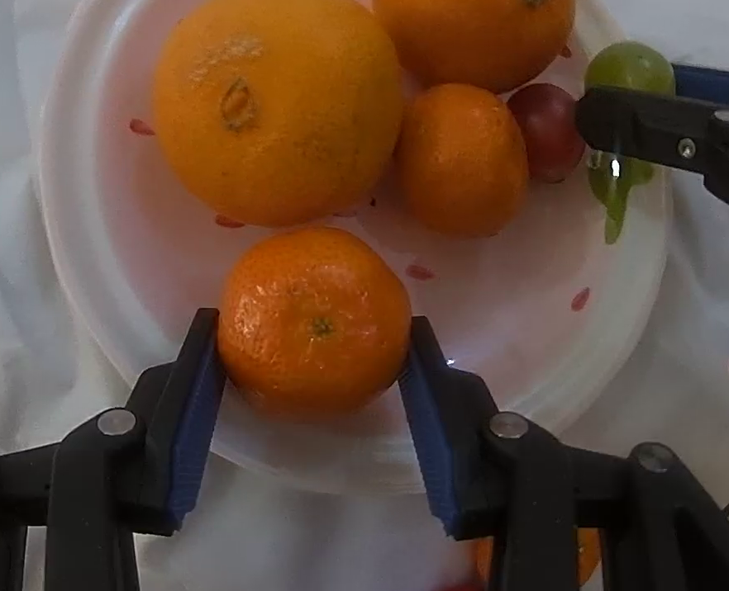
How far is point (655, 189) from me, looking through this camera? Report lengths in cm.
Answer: The camera is 15.4 cm from point (655, 189).
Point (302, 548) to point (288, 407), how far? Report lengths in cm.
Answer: It comes to 6.6 cm.
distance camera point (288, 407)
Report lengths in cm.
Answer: 9.9 cm, roughly.
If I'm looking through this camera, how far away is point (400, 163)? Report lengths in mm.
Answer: Maybe 128 mm.
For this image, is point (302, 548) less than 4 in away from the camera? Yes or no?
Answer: No.
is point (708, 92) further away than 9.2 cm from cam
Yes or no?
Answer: Yes.
